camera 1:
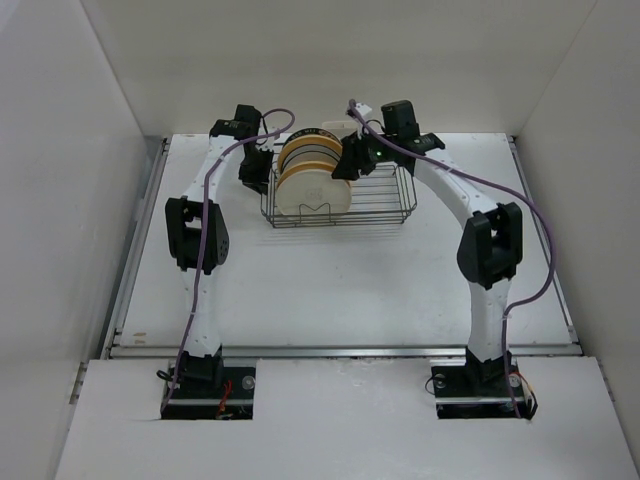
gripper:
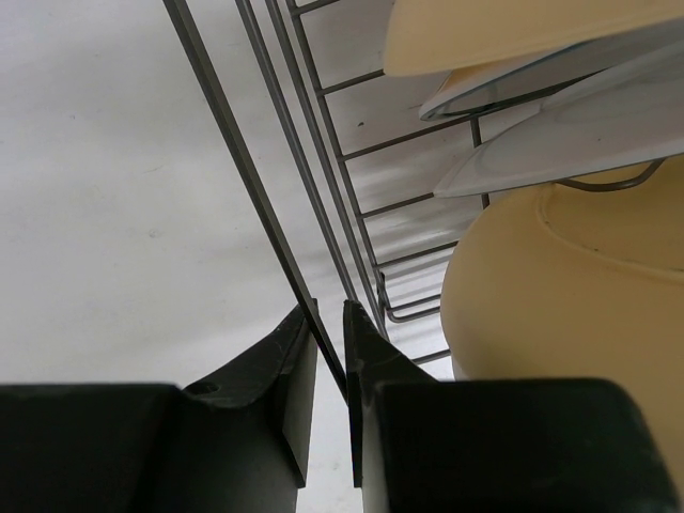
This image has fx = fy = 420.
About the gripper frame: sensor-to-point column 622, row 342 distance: 84 millimetres
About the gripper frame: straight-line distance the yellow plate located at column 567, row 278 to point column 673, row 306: 22 millimetres
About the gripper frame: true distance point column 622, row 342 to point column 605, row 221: 40 millimetres
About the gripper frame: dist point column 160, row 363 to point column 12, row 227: 110 millimetres
